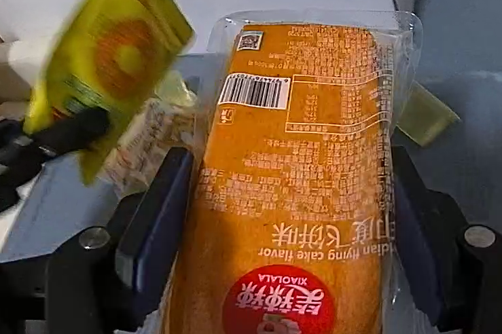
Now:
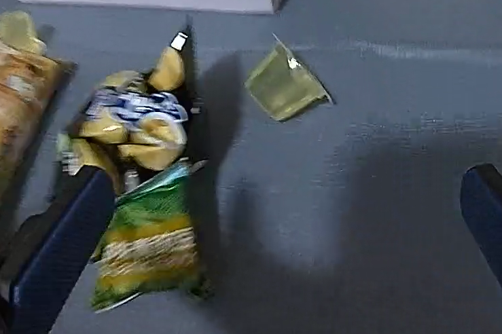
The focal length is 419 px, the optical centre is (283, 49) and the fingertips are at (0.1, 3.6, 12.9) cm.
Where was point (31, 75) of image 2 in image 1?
[195, 127]
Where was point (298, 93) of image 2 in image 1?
[436, 122]
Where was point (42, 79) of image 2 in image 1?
[203, 128]
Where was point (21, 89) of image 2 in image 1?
[190, 141]
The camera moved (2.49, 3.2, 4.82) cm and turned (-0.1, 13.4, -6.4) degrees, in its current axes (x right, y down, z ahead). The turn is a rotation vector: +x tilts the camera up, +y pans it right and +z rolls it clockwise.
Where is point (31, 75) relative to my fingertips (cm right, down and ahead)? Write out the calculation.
Match in image 1: (195, 127)
Lens distortion: too large to triangulate
Estimated depth ≈ 24.3 cm
Right of the camera ≈ -16.8 cm
Down from the camera ≈ 1.7 cm
From the fingertips = (right, down, depth) - fingertips = (-16.8, 1.7, 24.3) - (0.1, 3.6, 12.9) = (-16.9, -1.9, 11.4) cm
Between the fingers? no
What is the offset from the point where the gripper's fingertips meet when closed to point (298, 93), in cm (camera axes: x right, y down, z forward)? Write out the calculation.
Match in image 1: (436, 122)
Lens distortion: too large to triangulate
Estimated depth ≈ 23.3 cm
Right of the camera = (x - centre x) × depth / focal length = (298 - 283) × 23.3 / 419 = 0.8 cm
Down from the camera = (y - centre y) × depth / focal length = (93 - 49) × 23.3 / 419 = 2.4 cm
From the fingertips = (right, down, depth) - fingertips = (0.8, 2.4, 23.3) - (0.1, 3.6, 12.9) = (0.7, -1.2, 10.4) cm
Between the fingers? no
